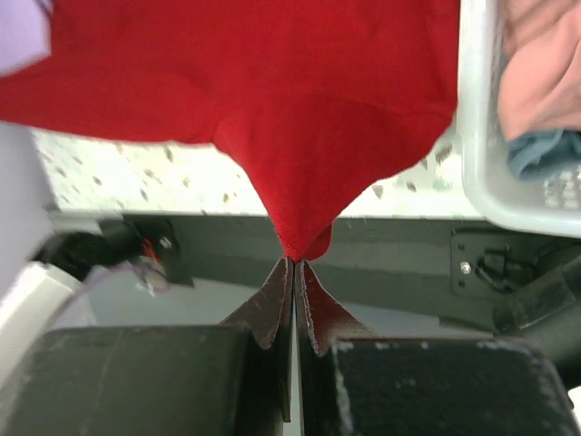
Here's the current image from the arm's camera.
> Can you tell how far the surface at [352, 54] is from the camera?
1. 30.7 centimeters
2. 50.3 centimeters
3. 18.8 centimeters
4. 11.5 centimeters
1.
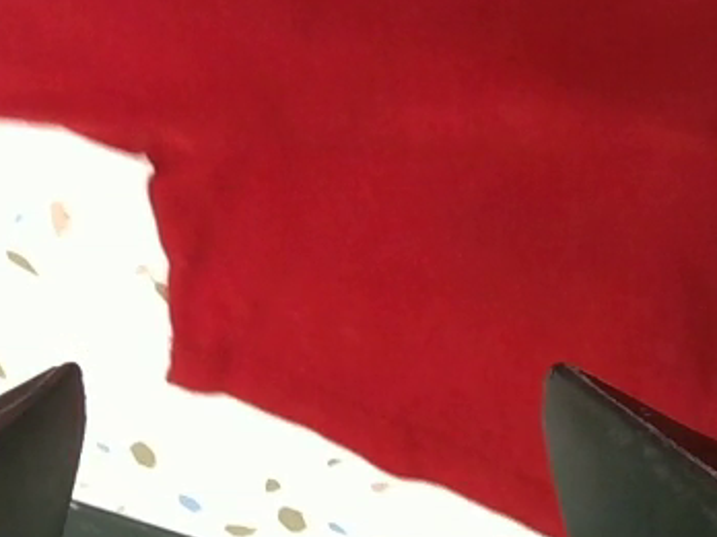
> Can you tell how far the surface at [17, 7] is from the camera?
1. 16.0 centimeters
2. 11.0 centimeters
3. 7.6 centimeters
4. 23.2 centimeters
4.
